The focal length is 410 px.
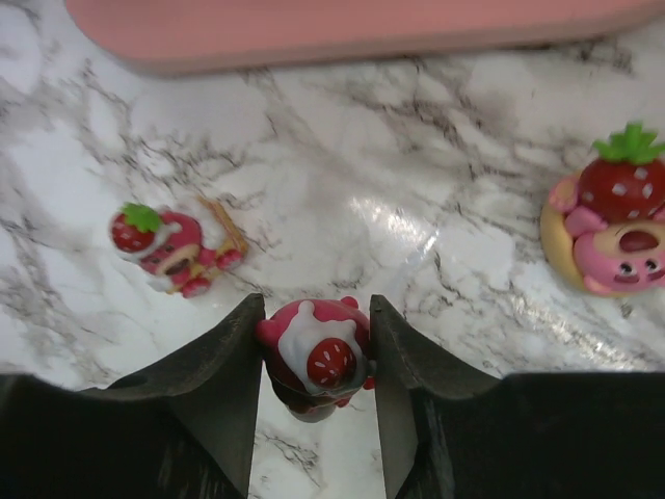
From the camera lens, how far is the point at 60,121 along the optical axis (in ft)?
0.945

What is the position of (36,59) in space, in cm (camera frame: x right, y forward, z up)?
(-22.1, 29.9, 14.2)

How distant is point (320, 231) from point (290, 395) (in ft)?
0.399

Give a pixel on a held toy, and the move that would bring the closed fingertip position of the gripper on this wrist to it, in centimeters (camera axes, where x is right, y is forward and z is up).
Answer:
(315, 358), offset (0.1, -3.7, -0.9)

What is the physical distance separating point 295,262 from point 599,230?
15.0 centimetres

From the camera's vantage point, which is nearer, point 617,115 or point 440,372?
point 440,372

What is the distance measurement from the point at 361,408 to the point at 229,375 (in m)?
0.149

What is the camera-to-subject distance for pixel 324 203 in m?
0.236

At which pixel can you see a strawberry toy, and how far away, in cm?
[171,241], 20.0 cm

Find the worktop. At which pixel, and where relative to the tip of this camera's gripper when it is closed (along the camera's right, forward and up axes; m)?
(446, 157), offset (0.067, 0.073, 0.071)

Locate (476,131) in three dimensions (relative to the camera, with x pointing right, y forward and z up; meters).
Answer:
(0.076, 0.219, 0.065)

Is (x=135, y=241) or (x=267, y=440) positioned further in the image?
(x=267, y=440)

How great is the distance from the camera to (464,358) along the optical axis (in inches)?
8.26

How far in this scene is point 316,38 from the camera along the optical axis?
21.6 cm

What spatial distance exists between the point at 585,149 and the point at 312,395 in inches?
7.31

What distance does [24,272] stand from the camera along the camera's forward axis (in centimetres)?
28.3

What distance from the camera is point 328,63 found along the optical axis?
0.243 m

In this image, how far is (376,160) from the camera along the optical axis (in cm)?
23.1

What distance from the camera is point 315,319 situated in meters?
0.123

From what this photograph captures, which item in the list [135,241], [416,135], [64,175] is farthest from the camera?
[64,175]
